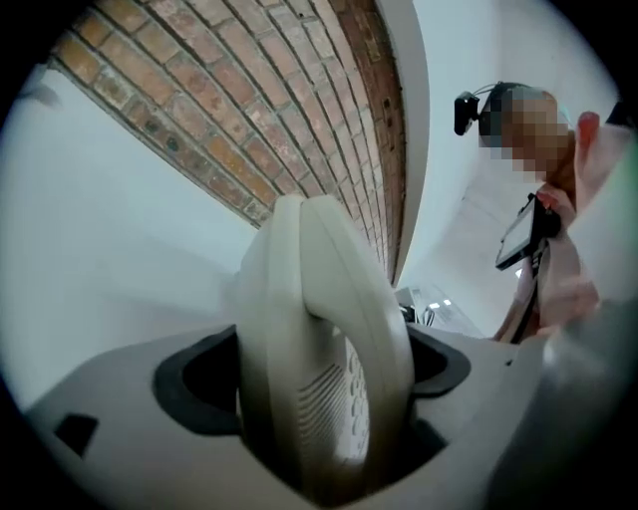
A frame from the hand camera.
1. Where along the depth axis is point (244,232), counting from the camera? A rough figure will do.
36 cm
2. I'm checking: point (194,175) further than 50 cm from the camera?
No
3. What's the distance to point (379,245) from the camera position? A rough figure will do.
110 cm
